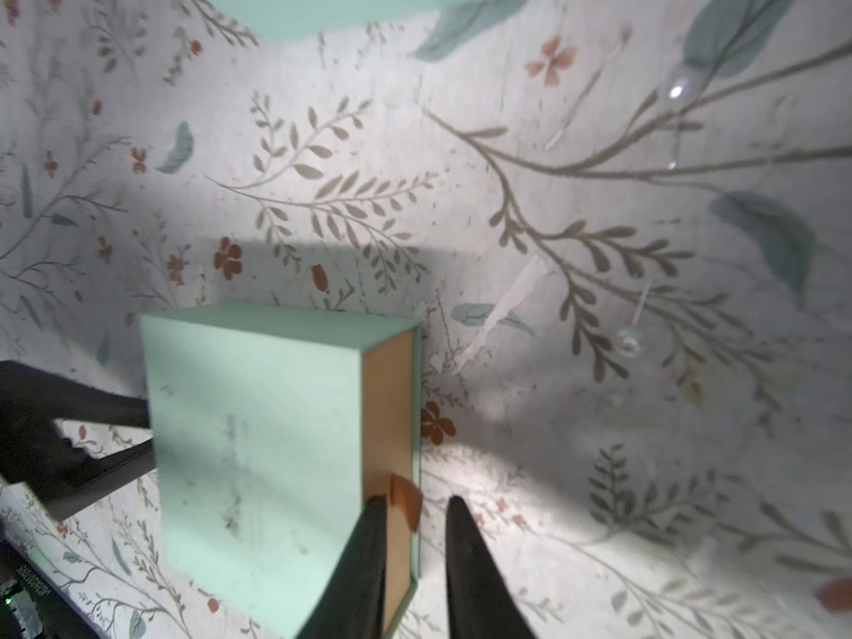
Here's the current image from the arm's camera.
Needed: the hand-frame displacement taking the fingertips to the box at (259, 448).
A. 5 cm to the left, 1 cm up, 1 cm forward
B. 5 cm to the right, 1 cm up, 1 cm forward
A. 5 cm to the left, 1 cm up, 1 cm forward
